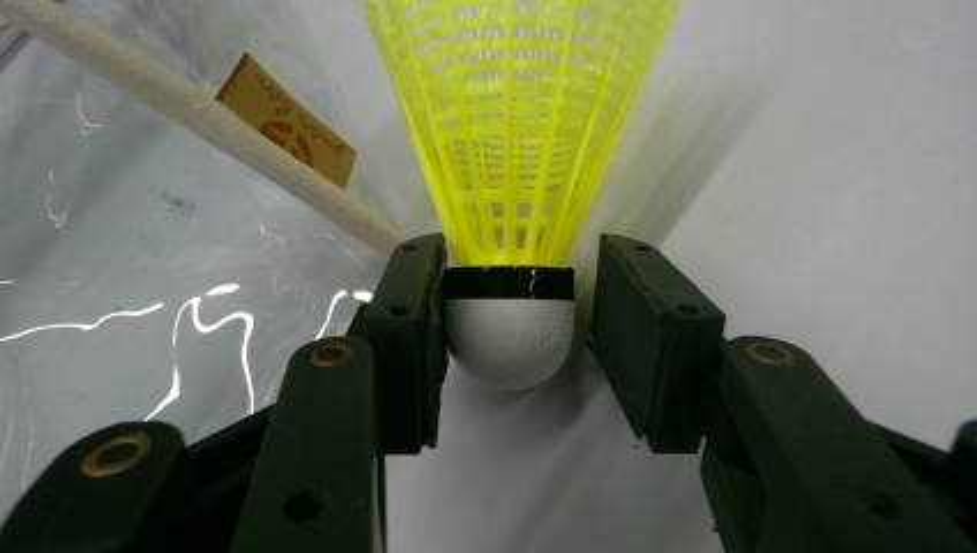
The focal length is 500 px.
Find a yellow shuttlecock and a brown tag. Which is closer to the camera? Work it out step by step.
Yellow shuttlecock: at (519, 148), depth ≈ 8.1 cm
Brown tag: at (289, 123), depth ≈ 10.4 cm
Comparison: 8.1 < 10.4
Closer to the camera: yellow shuttlecock
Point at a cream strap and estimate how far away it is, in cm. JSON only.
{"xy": [208, 114], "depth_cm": 8.4}
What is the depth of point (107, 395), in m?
0.138
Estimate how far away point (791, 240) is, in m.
0.105
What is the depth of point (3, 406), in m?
0.146
